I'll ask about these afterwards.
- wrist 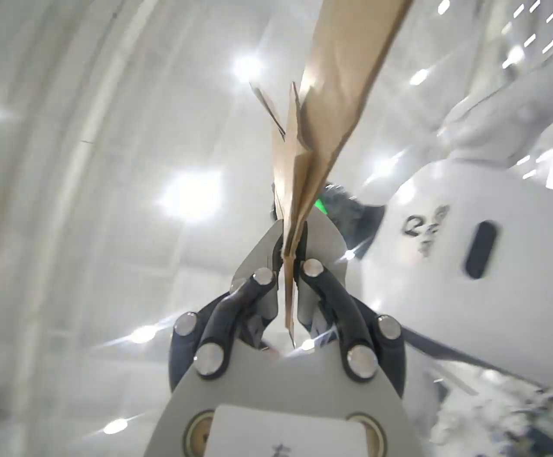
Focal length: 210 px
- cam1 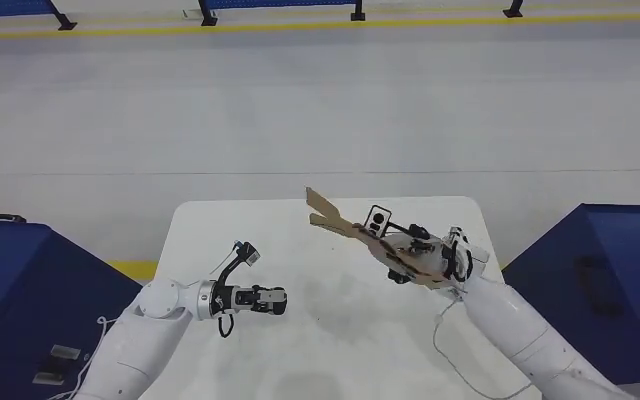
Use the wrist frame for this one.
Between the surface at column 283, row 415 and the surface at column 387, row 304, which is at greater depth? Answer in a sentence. The surface at column 387, row 304 is further away.
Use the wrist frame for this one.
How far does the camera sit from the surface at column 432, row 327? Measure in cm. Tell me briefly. 25.3 centimetres or so.
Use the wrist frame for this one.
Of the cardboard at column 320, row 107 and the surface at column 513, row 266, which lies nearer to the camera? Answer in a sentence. The cardboard at column 320, row 107 is closer to the camera.
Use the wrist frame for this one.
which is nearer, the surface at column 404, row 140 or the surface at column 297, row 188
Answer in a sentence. Pretty sure it's the surface at column 297, row 188.
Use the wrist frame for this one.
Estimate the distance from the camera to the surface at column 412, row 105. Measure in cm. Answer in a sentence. I'd say 349.4 centimetres.
